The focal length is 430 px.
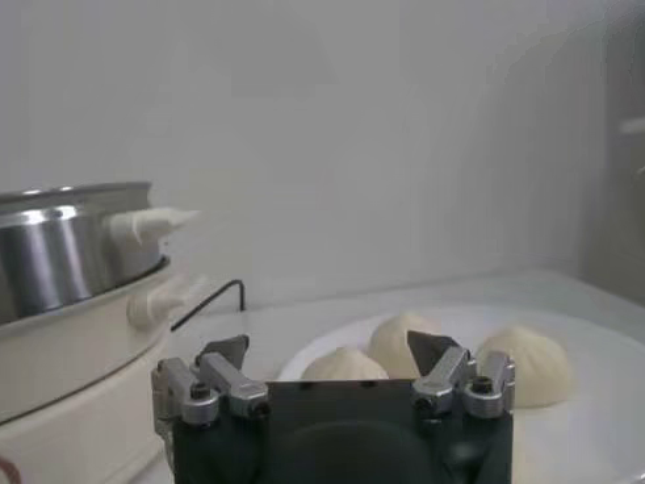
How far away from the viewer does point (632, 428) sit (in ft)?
0.983

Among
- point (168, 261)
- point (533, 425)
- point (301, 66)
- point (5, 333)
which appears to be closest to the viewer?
point (5, 333)

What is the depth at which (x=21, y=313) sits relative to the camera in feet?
0.820

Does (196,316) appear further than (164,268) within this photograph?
Yes

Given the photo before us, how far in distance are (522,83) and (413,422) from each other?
2.326ft

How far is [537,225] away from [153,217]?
64.1 cm

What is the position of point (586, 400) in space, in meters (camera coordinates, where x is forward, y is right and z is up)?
(0.341, 0.210, -0.126)

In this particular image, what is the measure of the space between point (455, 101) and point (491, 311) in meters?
0.358

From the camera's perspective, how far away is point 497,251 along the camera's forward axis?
2.406 ft

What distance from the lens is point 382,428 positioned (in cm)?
13.1

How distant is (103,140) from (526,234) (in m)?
0.709

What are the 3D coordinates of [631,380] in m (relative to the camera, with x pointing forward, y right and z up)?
(0.350, 0.252, -0.113)

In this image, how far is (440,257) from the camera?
72.9 cm

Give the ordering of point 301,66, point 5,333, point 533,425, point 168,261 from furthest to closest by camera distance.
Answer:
point 301,66 > point 168,261 > point 533,425 > point 5,333

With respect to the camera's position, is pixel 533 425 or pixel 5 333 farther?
pixel 533 425

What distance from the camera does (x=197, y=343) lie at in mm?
595

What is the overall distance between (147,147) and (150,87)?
0.093m

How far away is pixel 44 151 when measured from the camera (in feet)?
2.232

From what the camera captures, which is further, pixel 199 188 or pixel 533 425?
pixel 199 188

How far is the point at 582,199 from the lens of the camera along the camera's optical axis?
72.8 centimetres

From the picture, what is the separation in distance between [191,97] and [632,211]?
2.477 ft

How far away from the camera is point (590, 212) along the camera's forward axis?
0.731 m

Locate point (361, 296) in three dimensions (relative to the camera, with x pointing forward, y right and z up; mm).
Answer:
(706, 64, -89)
